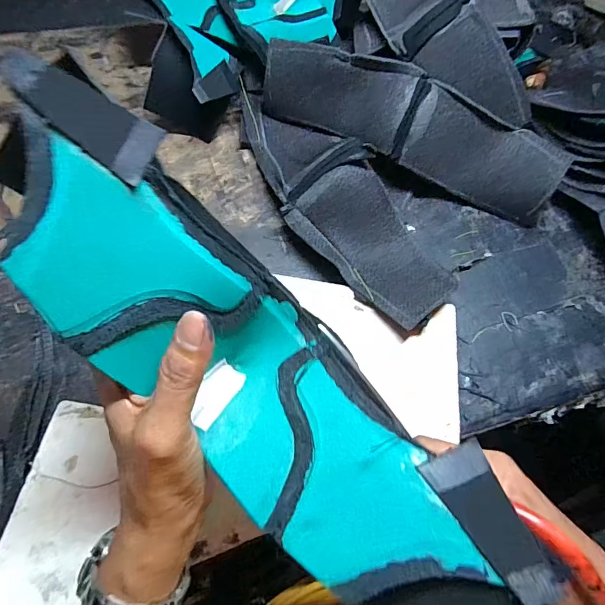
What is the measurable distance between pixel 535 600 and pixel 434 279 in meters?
0.247

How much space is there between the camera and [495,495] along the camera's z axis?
0.201 meters

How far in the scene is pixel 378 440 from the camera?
0.225 meters

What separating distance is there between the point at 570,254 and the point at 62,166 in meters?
0.461

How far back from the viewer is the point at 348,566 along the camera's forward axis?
0.202m

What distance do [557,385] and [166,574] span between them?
0.334 metres

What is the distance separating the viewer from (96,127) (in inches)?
7.23

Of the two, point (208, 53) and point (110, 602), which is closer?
point (110, 602)

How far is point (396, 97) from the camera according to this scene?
0.409 metres

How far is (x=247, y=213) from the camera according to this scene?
436 mm

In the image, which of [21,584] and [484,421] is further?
[484,421]

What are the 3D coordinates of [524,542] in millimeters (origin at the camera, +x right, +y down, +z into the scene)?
(95, 102, 190)

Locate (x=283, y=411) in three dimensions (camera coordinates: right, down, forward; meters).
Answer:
(-0.011, 0.059, 0.237)

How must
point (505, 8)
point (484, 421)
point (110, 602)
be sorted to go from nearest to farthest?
point (110, 602) < point (484, 421) < point (505, 8)

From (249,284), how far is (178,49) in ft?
1.094

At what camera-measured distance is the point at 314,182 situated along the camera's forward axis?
1.297 feet

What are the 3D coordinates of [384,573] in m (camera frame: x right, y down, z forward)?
(0.037, 0.121, 0.200)

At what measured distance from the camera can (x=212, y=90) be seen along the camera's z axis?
1.396 ft

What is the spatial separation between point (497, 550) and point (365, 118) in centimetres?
38.4

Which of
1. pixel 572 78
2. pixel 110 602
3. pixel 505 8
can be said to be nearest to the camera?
pixel 110 602

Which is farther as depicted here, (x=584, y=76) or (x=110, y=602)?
(x=584, y=76)

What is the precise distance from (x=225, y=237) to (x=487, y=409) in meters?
0.271

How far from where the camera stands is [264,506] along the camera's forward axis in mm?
212
